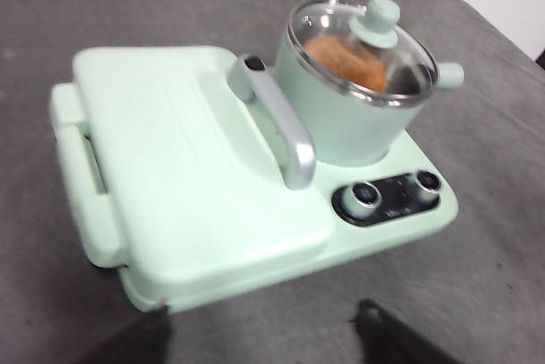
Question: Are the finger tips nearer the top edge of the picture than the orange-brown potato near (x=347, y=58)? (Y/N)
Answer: N.

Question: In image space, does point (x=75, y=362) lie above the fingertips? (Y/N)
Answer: N.

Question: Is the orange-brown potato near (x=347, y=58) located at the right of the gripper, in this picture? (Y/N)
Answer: Y.

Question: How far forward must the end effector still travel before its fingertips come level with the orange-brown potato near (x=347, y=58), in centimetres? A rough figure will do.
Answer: 32 centimetres.

